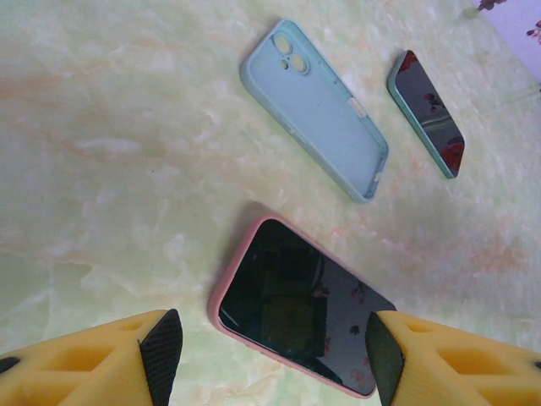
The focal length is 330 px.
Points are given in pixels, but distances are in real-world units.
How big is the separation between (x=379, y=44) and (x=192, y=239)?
0.292 meters

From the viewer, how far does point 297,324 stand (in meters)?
0.208

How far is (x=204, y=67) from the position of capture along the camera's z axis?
0.211m

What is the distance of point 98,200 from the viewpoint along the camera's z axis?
0.161 m

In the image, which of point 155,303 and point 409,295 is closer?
point 155,303

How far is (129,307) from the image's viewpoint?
0.530 ft

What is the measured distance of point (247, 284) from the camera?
190mm

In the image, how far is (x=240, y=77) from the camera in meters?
0.226

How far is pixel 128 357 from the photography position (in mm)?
64

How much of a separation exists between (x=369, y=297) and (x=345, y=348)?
4.4 cm

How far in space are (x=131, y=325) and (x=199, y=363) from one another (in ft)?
0.374

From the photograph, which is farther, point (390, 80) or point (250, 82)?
point (390, 80)

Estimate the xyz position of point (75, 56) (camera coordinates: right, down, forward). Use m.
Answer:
(-0.098, -0.074, 0.166)

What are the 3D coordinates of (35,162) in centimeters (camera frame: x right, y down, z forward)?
(-10.6, -1.8, 14.8)

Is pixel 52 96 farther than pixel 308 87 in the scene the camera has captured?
No

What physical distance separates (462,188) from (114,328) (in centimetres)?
43.5

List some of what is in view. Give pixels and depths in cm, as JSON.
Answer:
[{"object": "green-rimmed phone", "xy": [427, 112], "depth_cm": 36.4}, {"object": "pale blue phone case", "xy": [314, 111], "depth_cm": 26.3}]

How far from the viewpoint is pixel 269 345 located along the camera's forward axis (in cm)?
19.3
